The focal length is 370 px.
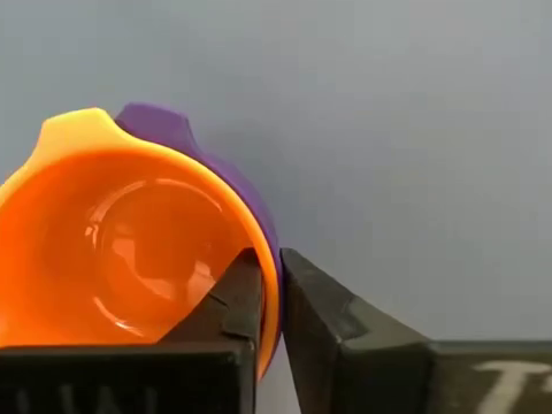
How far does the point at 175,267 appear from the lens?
4.99 inches

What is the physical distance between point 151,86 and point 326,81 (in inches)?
2.97

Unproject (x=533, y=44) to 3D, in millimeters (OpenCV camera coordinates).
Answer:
(89, -57, 139)

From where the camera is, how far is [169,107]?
6.35 inches

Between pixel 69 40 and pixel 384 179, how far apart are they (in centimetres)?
15.6

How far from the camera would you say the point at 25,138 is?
0.571ft

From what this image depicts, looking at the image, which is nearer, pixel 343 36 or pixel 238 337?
pixel 238 337

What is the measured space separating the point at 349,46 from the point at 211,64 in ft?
0.185

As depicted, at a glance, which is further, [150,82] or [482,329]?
[150,82]

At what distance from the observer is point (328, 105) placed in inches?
5.92

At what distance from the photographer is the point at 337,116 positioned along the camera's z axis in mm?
150

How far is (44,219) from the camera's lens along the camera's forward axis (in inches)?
4.05

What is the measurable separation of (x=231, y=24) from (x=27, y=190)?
4.23 inches

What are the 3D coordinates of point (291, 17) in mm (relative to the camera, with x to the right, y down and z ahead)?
(6, -76, 153)

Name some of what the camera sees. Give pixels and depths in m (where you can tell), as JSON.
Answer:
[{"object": "purple cup", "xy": [222, 173]}, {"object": "orange cup", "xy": [124, 248], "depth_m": 0.125}]

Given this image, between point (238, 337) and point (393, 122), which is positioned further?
point (393, 122)

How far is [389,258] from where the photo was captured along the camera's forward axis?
0.147m

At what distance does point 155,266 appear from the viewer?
0.415 feet
